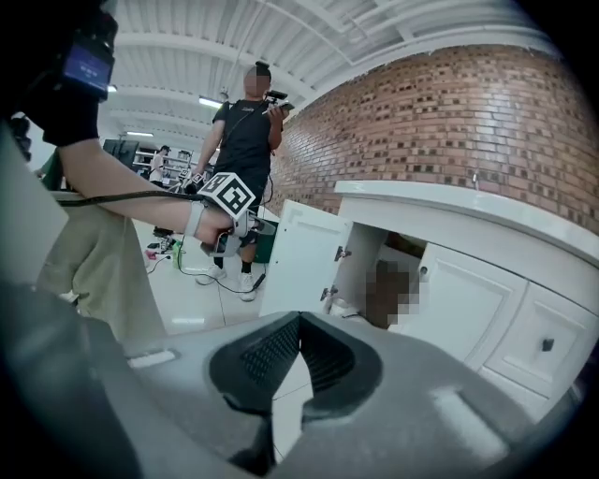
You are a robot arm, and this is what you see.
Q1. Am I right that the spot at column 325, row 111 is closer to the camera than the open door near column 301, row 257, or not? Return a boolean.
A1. False

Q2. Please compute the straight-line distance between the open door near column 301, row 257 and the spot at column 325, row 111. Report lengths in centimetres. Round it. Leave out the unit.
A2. 200

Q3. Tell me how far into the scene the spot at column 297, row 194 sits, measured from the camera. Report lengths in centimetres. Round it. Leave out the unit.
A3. 170

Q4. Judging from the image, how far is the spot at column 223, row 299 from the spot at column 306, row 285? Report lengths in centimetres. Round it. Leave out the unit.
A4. 64

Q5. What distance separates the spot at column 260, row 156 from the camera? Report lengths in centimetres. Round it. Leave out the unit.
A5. 81

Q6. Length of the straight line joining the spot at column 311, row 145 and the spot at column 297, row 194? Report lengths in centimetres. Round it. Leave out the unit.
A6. 66

